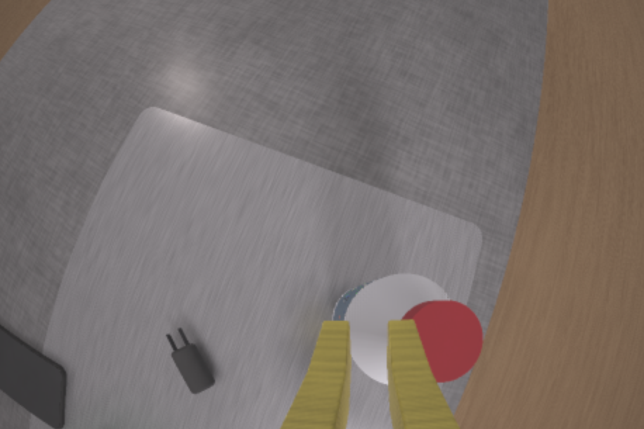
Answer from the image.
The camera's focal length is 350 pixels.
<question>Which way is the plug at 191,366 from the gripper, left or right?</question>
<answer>Left, that's it.</answer>
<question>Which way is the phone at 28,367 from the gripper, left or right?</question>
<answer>Left, that's it.</answer>
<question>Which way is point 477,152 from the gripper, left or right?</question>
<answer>Right, that's it.</answer>
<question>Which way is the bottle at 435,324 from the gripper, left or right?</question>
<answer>Right, that's it.</answer>
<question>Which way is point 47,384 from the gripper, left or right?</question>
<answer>Left, that's it.</answer>
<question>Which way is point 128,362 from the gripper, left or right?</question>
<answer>Left, that's it.</answer>
